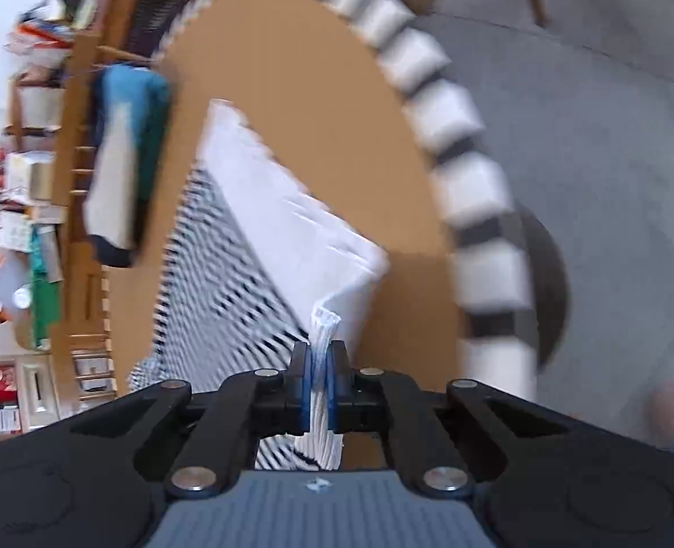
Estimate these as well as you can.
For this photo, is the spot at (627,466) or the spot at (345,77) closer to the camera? The spot at (627,466), by the look of it.
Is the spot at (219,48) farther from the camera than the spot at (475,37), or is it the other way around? It would be the spot at (475,37).
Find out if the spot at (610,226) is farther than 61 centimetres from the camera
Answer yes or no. yes
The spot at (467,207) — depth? It's 20.4 centimetres away.
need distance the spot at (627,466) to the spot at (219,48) I'd say 48.7 centimetres.
